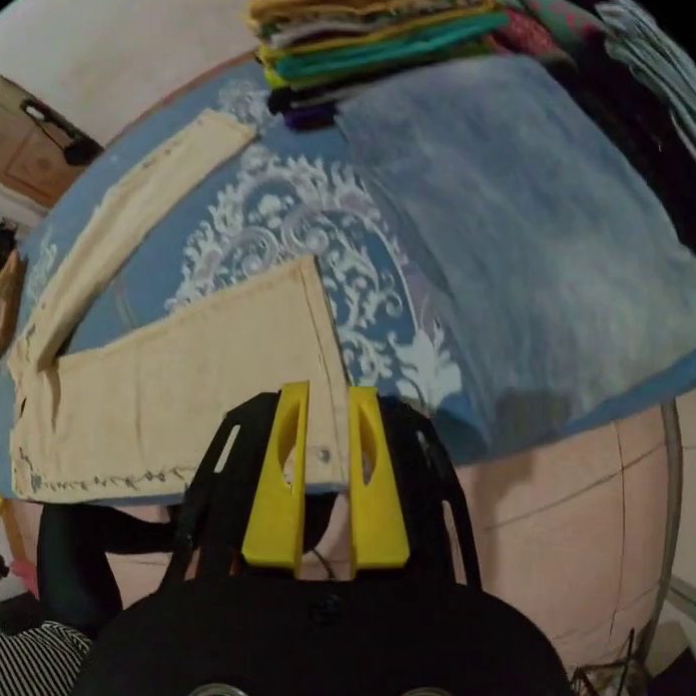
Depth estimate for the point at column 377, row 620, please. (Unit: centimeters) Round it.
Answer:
approximately 4 cm
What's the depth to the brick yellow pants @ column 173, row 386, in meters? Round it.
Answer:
approximately 0.33 m
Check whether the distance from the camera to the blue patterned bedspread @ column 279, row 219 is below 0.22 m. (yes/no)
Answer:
no
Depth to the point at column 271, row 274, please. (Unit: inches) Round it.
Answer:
approximately 13 in
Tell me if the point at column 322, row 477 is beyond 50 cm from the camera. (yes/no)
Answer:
no
